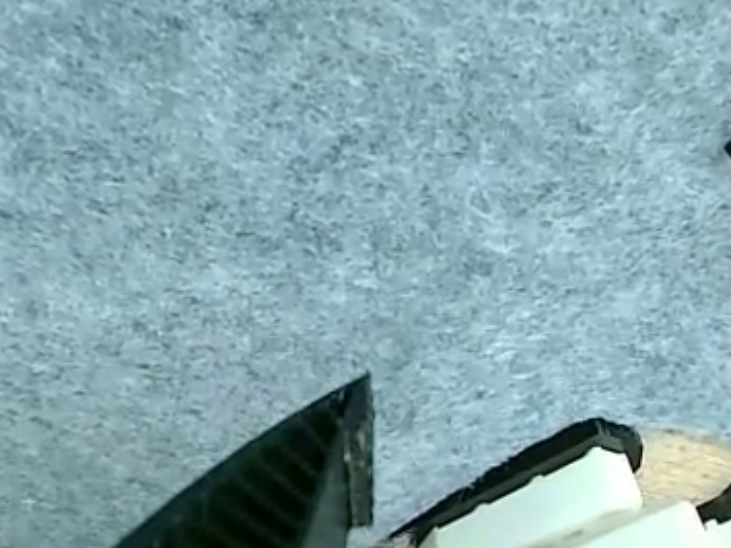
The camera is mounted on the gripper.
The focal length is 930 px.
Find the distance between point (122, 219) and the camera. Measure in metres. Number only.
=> 0.173
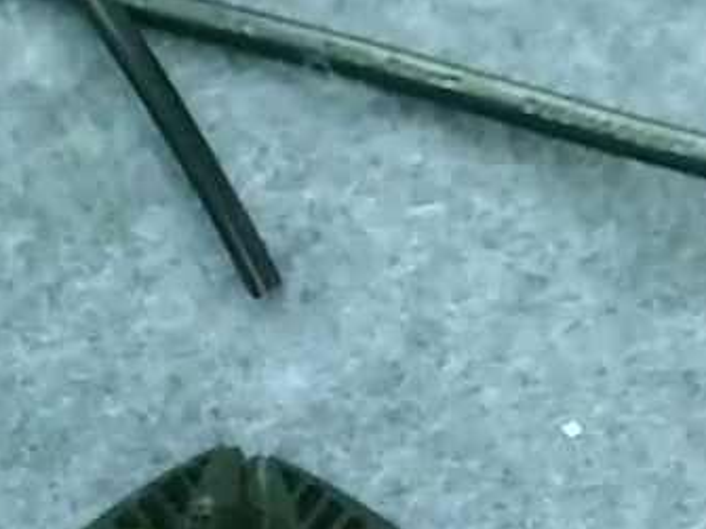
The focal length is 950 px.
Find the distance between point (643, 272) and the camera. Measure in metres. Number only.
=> 0.122
